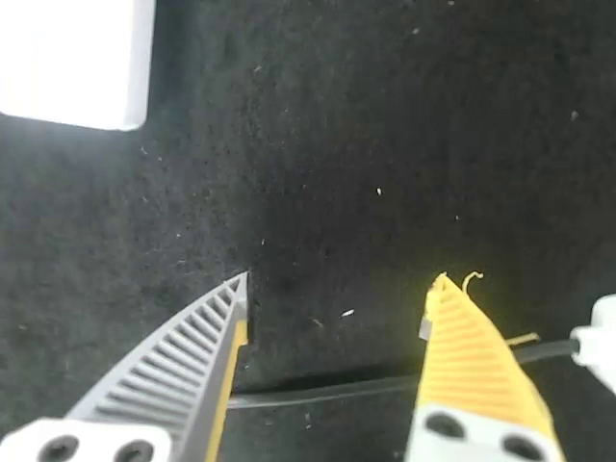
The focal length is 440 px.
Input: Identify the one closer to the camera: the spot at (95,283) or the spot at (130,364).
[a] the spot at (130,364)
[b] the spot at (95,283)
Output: [a] the spot at (130,364)
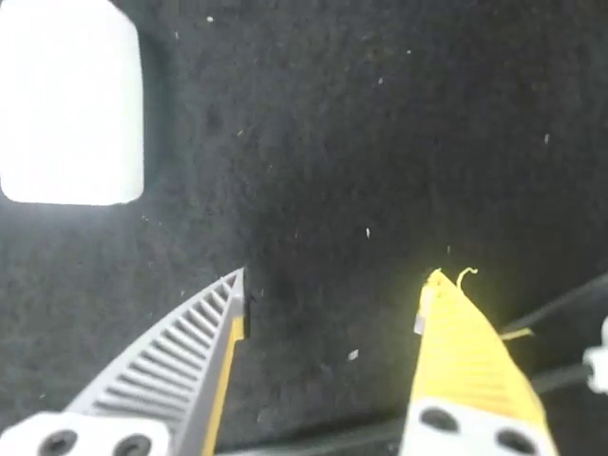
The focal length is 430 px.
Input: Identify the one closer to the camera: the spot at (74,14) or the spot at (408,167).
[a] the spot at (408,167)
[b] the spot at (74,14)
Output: [b] the spot at (74,14)
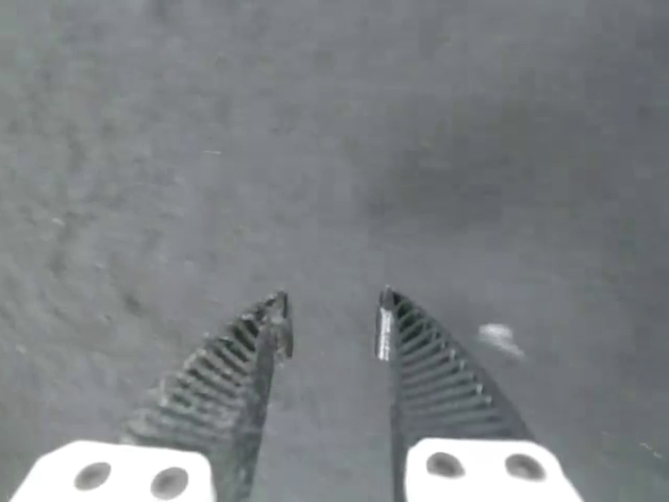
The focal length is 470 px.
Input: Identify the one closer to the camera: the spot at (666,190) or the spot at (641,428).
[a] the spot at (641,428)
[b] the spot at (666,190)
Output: [b] the spot at (666,190)
